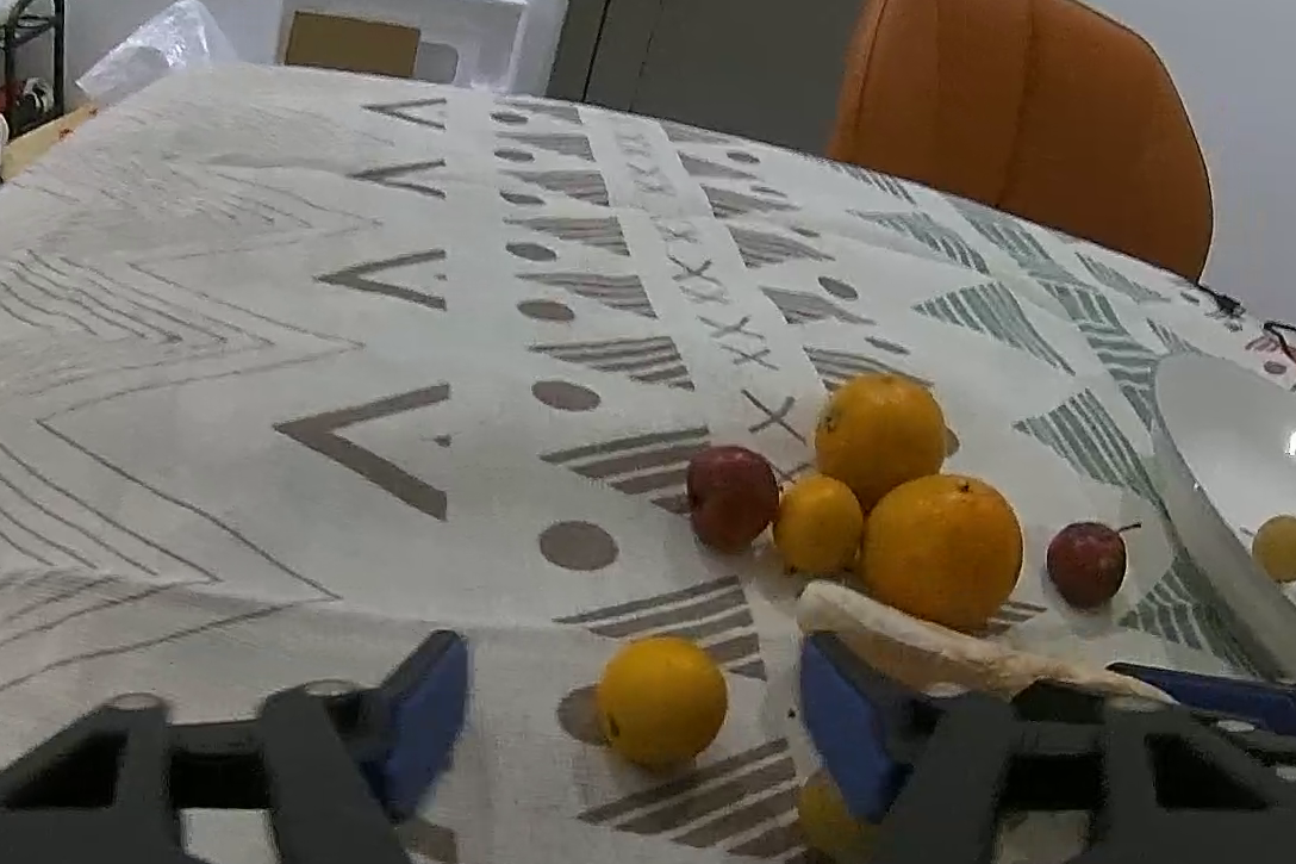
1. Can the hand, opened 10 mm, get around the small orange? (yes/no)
No.
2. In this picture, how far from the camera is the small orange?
156 mm.
